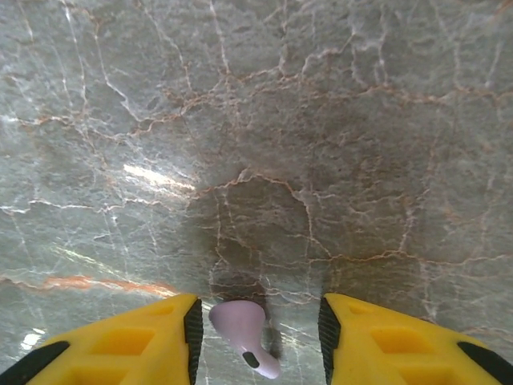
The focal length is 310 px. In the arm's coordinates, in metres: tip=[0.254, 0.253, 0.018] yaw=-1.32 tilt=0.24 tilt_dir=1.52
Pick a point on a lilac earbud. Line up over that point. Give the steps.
Lilac earbud: pixel (237, 320)
Where the gripper would land: (260, 307)
Gap right in the image ≈ -0.006 m
Gap up in the image ≈ -0.002 m
Image right, in the arm's axes = (cos(yaw), sin(yaw)) = (cos(-1.32), sin(-1.32)) = (0.248, -0.969)
Image up, in the arm's axes = (-sin(yaw), cos(yaw)) = (0.969, 0.248)
Move = gap right × image right + gap up × image up = -0.006 × (0.248, -0.969) + (-0.002) × (0.969, 0.248) = (-0.003, 0.005) m
Goal = tip + move = (0.254, 0.253) + (-0.003, 0.005) = (0.251, 0.258) m
Distance to move = √((-0.003)² + 0.005²) = 0.006 m
Already lined up (within 0.02 m)? 0.006 < 0.02, so yes
